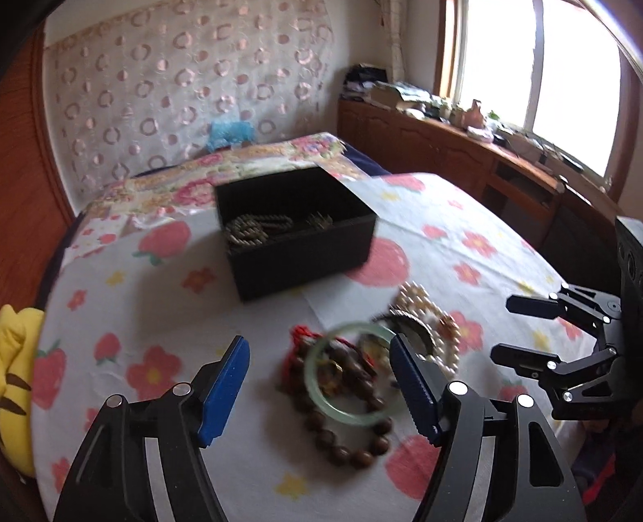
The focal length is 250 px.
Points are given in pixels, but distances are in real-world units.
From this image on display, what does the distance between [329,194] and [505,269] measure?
0.235 metres

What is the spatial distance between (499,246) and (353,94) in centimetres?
207.3

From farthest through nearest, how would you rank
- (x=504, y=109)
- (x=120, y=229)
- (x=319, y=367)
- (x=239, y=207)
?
1. (x=504, y=109)
2. (x=120, y=229)
3. (x=239, y=207)
4. (x=319, y=367)

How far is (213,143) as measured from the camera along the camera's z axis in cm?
166.7

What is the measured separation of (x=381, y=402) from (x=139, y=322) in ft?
0.692

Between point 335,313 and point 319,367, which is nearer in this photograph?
point 319,367

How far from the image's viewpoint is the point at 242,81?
1505 mm

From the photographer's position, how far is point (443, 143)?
3.994 ft

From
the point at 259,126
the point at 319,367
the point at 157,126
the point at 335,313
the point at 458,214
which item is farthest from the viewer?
the point at 259,126

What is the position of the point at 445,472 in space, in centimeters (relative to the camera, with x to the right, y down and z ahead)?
(2.8, 4.7, 3.6)

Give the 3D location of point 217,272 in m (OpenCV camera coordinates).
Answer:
(-0.101, 0.010, 0.229)

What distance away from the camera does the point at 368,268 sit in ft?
0.792

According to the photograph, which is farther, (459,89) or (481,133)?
(459,89)

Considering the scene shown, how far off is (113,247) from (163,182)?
983 millimetres

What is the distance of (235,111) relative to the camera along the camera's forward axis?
164.9 cm

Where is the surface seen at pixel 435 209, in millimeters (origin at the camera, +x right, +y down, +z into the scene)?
(167, -77, 338)

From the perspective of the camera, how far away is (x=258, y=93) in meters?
1.621

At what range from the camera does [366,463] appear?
4.27 inches

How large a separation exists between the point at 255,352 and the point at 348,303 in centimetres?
8.6

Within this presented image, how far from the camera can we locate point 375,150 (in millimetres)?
1777

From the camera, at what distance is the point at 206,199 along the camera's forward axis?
0.884 meters

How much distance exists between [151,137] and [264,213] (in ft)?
6.146

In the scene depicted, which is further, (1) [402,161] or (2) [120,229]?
(1) [402,161]
